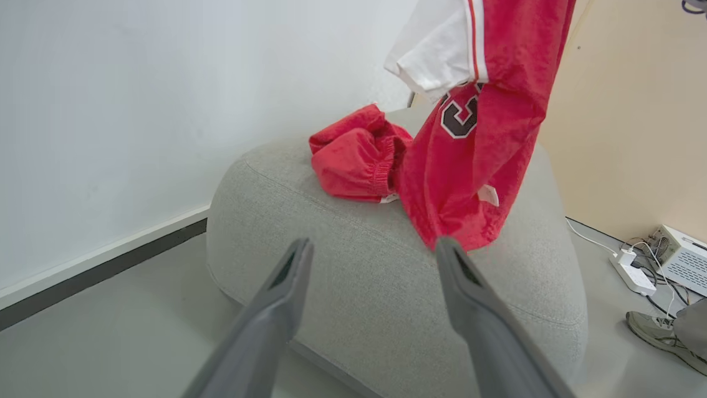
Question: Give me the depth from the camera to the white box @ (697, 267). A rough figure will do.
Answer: 42 inches

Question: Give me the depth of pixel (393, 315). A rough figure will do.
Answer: 14 inches

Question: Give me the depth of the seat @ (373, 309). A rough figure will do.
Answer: 14 inches

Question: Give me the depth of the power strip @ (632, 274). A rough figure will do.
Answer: 42 inches

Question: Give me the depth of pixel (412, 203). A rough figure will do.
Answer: 15 inches

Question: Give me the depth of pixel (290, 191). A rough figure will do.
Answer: 16 inches

